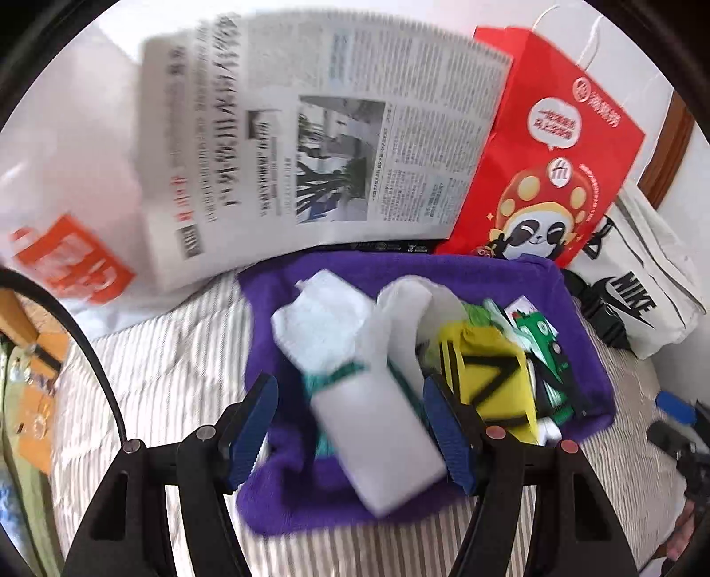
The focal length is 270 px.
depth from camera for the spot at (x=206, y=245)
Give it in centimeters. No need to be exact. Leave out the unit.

16

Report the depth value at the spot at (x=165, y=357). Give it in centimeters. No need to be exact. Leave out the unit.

20

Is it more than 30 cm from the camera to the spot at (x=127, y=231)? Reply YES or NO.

NO

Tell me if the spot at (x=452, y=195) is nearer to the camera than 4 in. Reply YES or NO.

NO

